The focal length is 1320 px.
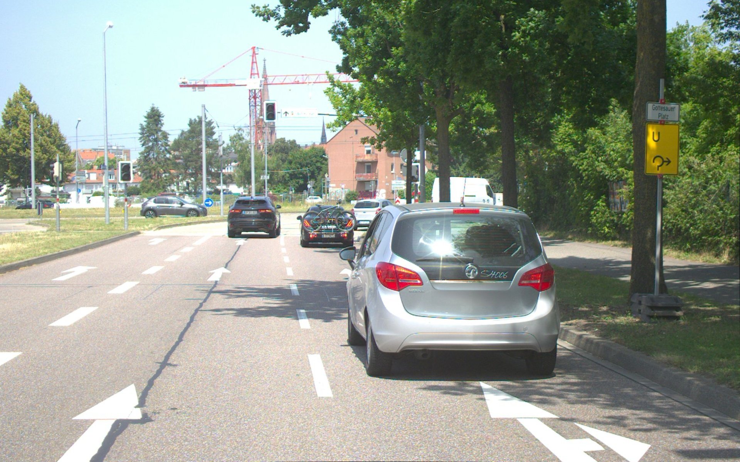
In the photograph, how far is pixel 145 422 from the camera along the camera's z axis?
933 centimetres

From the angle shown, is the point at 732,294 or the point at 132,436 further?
the point at 732,294

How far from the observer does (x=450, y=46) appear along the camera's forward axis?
26.4 m

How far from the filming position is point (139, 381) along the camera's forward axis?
1157 cm

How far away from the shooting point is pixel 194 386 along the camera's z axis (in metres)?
11.2

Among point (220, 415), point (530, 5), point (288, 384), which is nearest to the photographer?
point (220, 415)

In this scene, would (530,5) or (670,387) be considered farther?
(530,5)

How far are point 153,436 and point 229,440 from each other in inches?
19.8

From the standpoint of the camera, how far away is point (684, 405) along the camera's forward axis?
1063cm

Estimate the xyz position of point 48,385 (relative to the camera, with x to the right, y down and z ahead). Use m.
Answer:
(-2.70, 1.34, 11.17)

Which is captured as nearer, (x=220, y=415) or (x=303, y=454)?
(x=303, y=454)

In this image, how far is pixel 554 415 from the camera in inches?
392

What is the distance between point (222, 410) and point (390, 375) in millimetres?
1747

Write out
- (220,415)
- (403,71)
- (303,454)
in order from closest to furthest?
(303,454) → (220,415) → (403,71)

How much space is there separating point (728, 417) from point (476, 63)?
17684 millimetres

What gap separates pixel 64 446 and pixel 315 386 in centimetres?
339

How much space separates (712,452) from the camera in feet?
27.8

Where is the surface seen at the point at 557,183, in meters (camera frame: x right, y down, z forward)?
(6.88, -1.52, 47.75)

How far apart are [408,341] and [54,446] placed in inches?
139

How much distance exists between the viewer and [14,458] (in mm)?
8022

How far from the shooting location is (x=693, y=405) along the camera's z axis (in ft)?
34.7

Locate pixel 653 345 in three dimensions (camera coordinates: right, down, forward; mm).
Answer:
(2832, 1172, 13096)

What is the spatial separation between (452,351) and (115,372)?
3.27m
